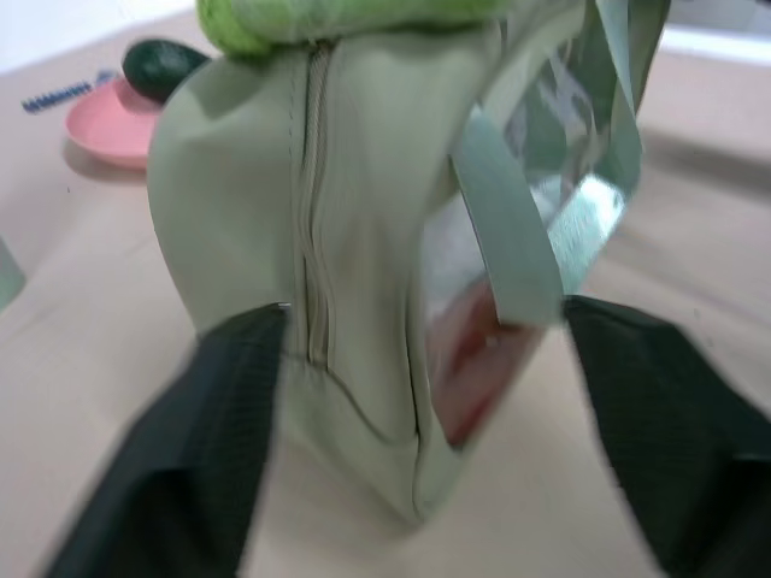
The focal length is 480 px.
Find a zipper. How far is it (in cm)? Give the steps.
Location: (315, 159)
Opposite edges: (312, 361), (317, 43)
Apparent span = √((317 − 312)² + (361 − 43)²) = 318 px
Actual span ≈ 7.9 cm
Distance = focal length × actual span / apparent span = 480 × 7.9 / 318 = 11.9 cm
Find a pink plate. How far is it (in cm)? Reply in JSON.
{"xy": [111, 123], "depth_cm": 41.9}
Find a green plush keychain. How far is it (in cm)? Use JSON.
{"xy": [245, 27], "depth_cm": 11.0}
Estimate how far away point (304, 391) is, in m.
0.138
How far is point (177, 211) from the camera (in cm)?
12.9
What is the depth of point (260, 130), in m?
0.115
